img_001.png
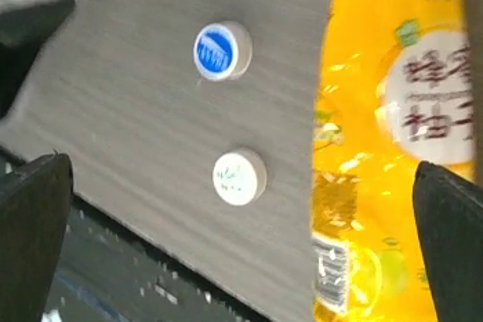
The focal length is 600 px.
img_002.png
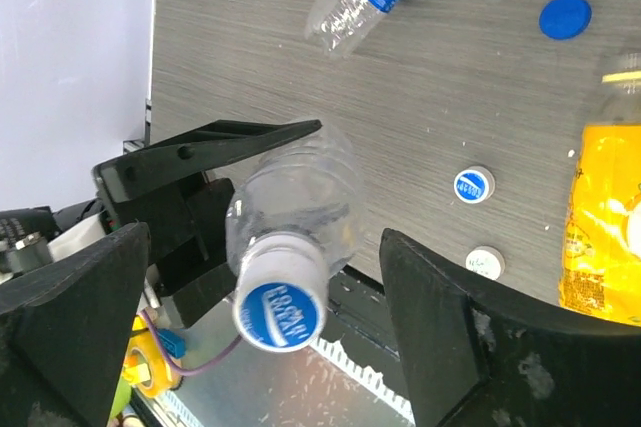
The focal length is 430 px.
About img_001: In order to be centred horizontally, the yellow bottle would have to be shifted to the left.
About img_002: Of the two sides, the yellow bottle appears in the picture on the right.
